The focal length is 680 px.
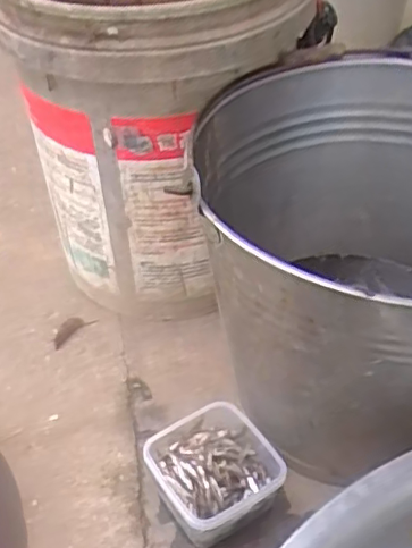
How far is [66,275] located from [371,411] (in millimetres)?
471

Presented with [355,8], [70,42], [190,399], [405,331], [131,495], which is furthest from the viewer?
[355,8]

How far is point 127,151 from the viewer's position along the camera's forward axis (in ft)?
2.121

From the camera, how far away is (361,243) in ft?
2.453

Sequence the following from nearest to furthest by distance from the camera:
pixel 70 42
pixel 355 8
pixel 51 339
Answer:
pixel 70 42
pixel 51 339
pixel 355 8

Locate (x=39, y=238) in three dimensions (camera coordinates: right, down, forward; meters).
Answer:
(-0.239, -0.050, 0.961)

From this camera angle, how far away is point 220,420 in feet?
2.081

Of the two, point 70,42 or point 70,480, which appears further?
point 70,480

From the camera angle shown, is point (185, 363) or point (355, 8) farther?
point (355, 8)

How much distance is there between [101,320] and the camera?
2.648ft

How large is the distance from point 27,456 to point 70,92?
0.369 m

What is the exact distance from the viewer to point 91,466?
2.167 ft

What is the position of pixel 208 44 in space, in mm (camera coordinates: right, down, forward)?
(1, -189, 581)

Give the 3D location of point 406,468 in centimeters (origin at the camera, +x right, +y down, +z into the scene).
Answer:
(14.0, 13.6, 47.3)

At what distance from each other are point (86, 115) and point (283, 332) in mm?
279

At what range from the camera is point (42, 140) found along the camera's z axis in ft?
2.306

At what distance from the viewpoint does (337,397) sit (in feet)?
1.743

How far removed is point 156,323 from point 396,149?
1.054ft

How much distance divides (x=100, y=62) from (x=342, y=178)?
0.272 metres

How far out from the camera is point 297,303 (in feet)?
1.525

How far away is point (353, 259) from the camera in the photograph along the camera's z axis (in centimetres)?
75.8

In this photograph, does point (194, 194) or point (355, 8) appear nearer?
point (194, 194)

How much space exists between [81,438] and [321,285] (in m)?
0.361
